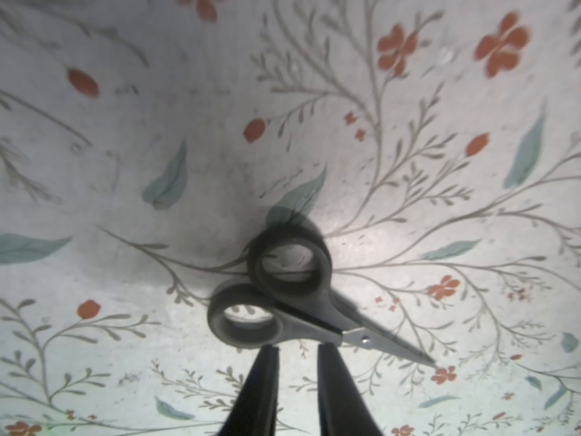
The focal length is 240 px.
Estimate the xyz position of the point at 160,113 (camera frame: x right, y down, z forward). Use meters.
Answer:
(-0.040, -0.030, 0.076)

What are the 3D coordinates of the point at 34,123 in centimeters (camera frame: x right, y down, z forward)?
(-7.6, -2.6, 7.4)

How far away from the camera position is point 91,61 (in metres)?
0.07

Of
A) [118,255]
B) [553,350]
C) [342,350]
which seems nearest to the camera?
[118,255]

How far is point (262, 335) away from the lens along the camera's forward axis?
0.12 metres

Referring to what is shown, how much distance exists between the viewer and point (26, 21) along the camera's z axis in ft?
0.21

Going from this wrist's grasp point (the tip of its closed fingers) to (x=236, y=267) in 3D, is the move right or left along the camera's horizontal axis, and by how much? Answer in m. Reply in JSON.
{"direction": "left", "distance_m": 0.025}

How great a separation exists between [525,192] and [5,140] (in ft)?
0.62

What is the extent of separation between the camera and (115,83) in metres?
0.07

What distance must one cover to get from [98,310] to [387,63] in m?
0.14

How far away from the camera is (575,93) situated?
3.35 inches

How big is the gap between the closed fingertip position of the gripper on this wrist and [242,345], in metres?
0.04

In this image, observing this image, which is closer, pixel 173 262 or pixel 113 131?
pixel 113 131

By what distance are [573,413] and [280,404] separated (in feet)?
0.82

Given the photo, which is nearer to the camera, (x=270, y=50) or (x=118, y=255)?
(x=270, y=50)

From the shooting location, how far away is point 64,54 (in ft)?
0.22

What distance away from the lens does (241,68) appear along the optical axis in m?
0.07

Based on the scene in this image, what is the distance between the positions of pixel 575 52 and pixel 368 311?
119mm

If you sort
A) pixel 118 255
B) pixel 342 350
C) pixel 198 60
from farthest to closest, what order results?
pixel 342 350, pixel 118 255, pixel 198 60

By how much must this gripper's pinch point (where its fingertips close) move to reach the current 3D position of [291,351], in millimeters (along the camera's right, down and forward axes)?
(-1, 15, 33)

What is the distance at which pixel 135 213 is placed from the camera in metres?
0.09

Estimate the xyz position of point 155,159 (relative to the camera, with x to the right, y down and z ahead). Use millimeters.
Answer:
(-44, -18, 82)

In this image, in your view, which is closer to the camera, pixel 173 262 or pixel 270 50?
pixel 270 50

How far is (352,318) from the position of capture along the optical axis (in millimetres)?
120

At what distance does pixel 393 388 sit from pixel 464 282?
0.267 feet

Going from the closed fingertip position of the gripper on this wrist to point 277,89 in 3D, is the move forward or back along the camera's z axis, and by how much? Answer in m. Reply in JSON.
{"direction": "back", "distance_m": 0.019}

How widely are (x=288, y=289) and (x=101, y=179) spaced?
7.9 cm
